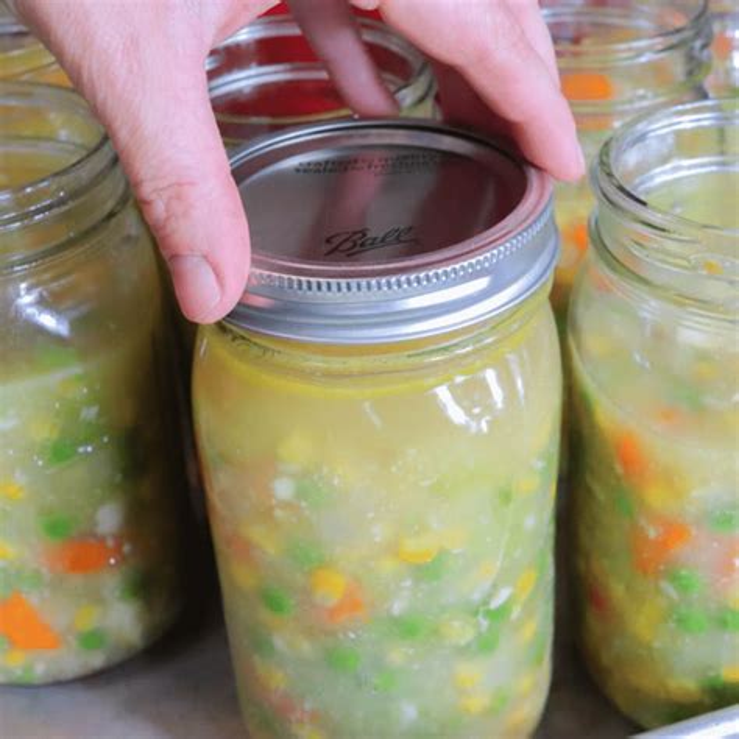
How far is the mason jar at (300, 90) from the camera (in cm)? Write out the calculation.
Edge pixels: (210, 98), (429, 63)
Real size ≈ 7.3 cm
Size in pixels = sqrt((429 - 210)^2 + (98 - 63)^2) = 222 px
Focal length ≈ 1910 px
Depth = focal length * real size / size in pixels = 1910 * 7.3 / 222 = 62.8 cm
